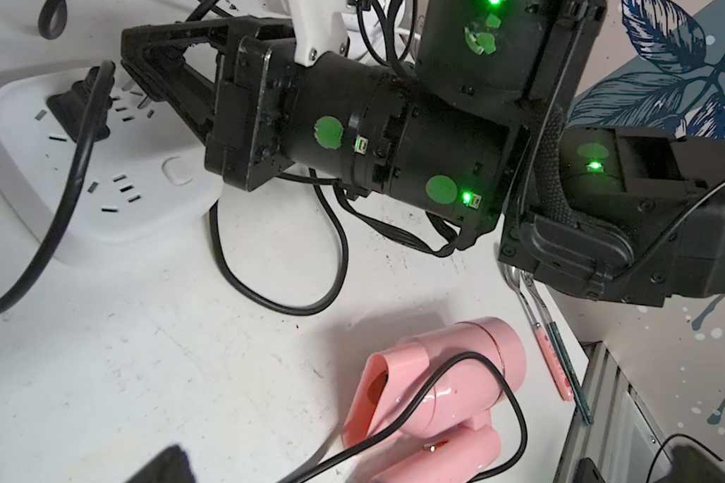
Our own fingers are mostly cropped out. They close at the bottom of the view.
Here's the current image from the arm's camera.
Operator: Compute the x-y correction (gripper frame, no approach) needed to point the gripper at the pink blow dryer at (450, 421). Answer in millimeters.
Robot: The gripper should go 17 millimeters right and 196 millimeters down.
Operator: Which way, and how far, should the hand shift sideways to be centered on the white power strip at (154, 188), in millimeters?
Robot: From here, 152 millimeters left.
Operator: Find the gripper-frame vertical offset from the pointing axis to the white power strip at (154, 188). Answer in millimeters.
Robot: The gripper should go 27 millimeters down.
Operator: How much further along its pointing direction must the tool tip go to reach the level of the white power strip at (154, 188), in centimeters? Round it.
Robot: Around 18 centimeters forward.
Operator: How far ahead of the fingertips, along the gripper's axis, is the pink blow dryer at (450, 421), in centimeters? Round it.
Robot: 17 centimeters in the pointing direction.
